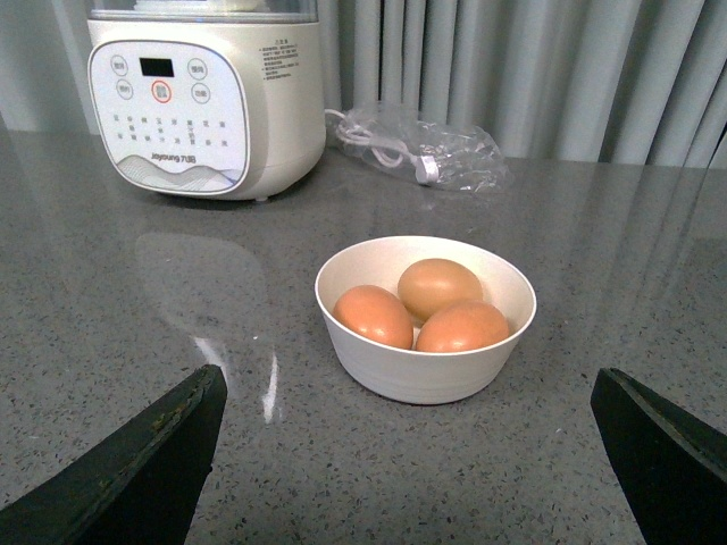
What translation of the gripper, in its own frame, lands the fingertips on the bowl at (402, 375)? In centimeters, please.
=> 1.0 centimetres to the right, 8.0 centimetres down, 9.0 centimetres forward
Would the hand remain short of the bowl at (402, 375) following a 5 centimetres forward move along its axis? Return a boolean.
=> true
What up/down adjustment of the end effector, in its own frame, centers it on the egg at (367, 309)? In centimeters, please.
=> 6.4 centimetres down
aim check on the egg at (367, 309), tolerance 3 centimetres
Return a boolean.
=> false
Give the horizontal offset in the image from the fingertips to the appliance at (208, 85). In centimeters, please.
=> 14.0 centimetres to the left
